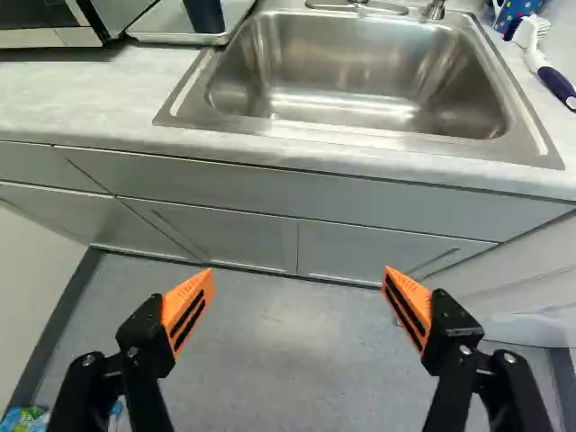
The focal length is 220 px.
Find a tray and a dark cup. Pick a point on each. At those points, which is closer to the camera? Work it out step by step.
Tray: at (166, 22), depth ~ 51.2 cm
Dark cup: at (205, 14), depth ~ 42.9 cm
Depths: 42.9 < 51.2
Closer: dark cup
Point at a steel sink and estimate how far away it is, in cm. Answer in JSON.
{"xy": [360, 135], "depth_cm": 32.1}
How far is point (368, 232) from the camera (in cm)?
50.0
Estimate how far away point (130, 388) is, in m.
0.089
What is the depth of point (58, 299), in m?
0.925
